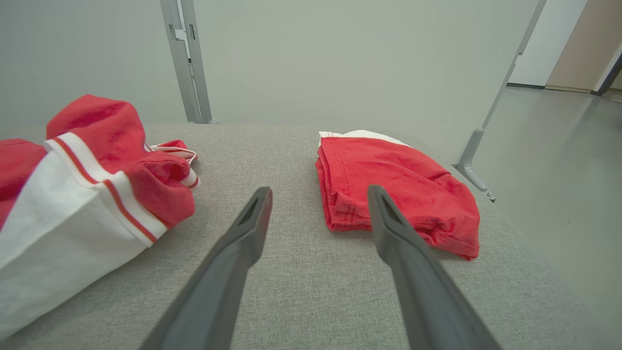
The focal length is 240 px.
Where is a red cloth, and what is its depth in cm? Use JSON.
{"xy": [359, 163], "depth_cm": 25.8}
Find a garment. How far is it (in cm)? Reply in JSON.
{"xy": [95, 196], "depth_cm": 13.9}
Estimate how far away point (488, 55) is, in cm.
74.1
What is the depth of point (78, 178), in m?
0.147
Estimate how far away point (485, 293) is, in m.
0.201
